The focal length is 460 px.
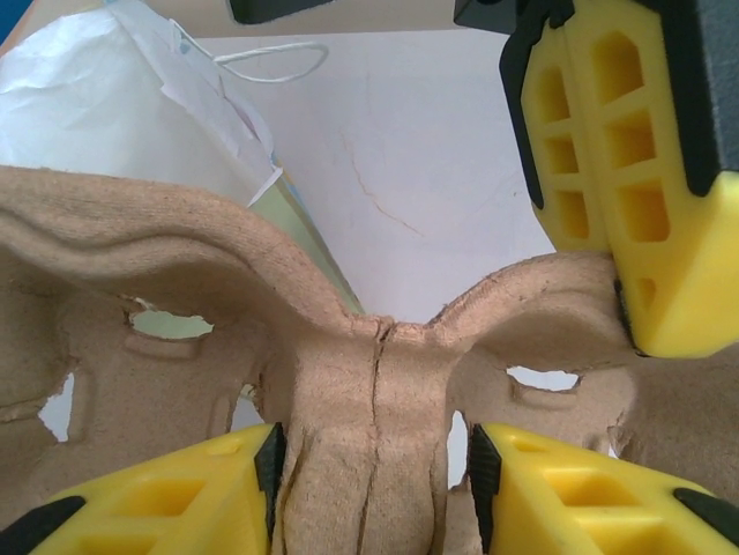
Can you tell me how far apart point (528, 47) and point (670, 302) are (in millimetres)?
58

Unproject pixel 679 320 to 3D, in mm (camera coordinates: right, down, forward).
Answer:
(53, 8, 77)

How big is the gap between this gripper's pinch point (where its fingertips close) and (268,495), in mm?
24

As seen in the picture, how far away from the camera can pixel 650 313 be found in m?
0.080

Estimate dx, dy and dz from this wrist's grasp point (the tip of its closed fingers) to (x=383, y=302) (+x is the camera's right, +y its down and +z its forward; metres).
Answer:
(0.012, -0.010, 0.356)

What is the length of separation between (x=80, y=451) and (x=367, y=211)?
1.358 ft

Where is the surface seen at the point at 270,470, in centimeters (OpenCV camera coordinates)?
(-1.8, 3.5, 8.2)

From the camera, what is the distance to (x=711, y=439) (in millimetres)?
114

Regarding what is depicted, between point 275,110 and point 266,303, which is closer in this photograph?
point 266,303

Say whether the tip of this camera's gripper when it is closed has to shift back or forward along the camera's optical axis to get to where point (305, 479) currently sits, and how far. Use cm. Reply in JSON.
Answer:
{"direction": "back", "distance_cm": 1.8}

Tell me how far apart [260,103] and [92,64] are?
32.3cm

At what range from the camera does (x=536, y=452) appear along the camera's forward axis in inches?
2.99

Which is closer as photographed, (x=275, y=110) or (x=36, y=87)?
(x=36, y=87)

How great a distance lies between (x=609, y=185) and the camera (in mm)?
80

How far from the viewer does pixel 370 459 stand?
0.248ft

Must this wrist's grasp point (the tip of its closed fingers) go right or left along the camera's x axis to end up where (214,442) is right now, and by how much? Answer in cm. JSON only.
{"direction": "left", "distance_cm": 3.0}

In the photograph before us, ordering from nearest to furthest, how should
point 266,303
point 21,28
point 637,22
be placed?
point 637,22
point 266,303
point 21,28

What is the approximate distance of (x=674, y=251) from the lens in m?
0.070

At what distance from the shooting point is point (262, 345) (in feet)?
0.368

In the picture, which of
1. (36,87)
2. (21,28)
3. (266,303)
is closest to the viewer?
(266,303)

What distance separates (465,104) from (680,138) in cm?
51.9

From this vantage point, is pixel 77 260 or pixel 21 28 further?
pixel 21 28

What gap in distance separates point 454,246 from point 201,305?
0.385 meters

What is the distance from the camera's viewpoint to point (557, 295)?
0.273ft

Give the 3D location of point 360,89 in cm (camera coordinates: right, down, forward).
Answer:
(-1.2, -24.1, 58.4)

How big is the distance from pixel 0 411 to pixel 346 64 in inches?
23.67

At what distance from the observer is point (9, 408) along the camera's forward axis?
4.02 inches
